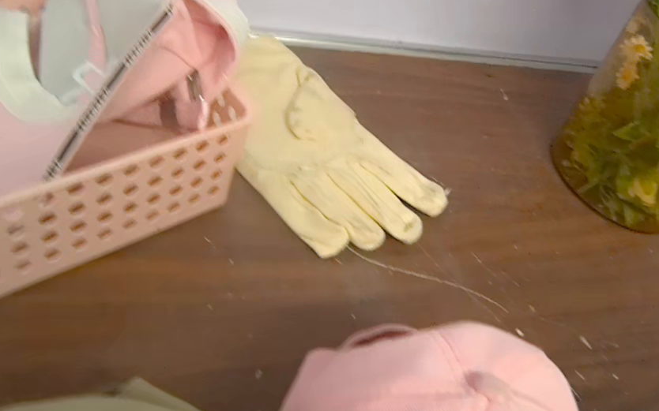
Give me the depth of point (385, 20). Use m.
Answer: Around 0.587 m.
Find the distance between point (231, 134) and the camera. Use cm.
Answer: Around 33.4 cm.
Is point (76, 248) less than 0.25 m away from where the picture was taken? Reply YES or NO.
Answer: NO.
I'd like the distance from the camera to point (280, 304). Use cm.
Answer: Around 35.1 cm.
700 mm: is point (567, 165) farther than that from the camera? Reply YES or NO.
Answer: NO.
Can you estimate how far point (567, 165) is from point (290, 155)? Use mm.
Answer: Around 286 mm.
